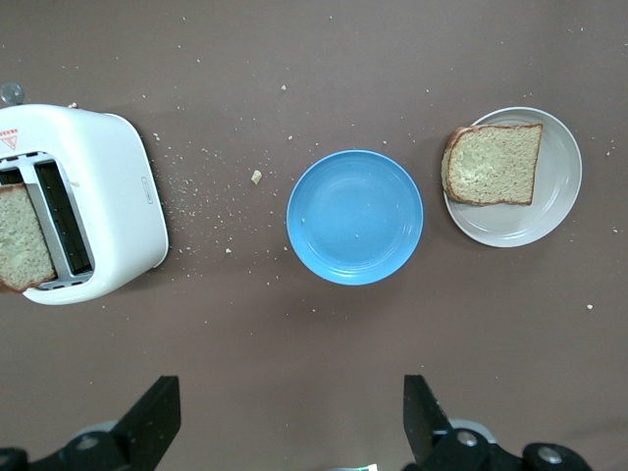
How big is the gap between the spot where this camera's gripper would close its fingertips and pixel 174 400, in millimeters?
49

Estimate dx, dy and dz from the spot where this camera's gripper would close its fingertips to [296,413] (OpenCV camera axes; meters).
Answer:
(-0.025, 0.234, 0.481)

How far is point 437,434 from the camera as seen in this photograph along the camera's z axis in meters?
0.112

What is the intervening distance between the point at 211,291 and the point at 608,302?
63.0cm

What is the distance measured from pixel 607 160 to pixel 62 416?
96.5cm

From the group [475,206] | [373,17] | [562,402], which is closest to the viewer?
[373,17]

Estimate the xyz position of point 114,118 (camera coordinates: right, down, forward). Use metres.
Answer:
(-0.272, -0.163, 0.505)

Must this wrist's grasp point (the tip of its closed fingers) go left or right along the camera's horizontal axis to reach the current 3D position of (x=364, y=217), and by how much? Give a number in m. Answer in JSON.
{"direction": "right", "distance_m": 0.080}

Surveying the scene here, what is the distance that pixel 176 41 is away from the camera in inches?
20.55

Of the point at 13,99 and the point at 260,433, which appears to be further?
the point at 260,433

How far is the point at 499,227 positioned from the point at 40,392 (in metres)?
0.794

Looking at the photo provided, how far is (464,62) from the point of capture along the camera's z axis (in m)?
0.527

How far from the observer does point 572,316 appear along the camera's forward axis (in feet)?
1.978

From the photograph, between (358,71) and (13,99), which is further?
(358,71)

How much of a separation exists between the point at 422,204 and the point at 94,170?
431 mm

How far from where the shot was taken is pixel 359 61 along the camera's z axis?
527mm

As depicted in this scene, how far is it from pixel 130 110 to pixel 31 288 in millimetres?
273

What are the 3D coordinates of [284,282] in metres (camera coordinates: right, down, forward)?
(-0.052, 0.066, 0.595)

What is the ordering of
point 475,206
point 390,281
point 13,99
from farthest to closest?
point 390,281
point 475,206
point 13,99

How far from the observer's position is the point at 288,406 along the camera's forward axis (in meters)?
0.642

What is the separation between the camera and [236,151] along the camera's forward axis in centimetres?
55.3

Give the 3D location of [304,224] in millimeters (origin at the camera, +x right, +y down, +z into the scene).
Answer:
(-19, -23, 567)

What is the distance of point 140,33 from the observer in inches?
20.47

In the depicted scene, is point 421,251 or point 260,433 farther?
point 260,433

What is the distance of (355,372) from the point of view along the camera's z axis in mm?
627

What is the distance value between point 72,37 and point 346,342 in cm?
59.9

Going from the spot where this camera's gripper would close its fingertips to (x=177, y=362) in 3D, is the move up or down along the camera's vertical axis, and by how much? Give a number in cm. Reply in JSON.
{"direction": "down", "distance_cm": 14.1}
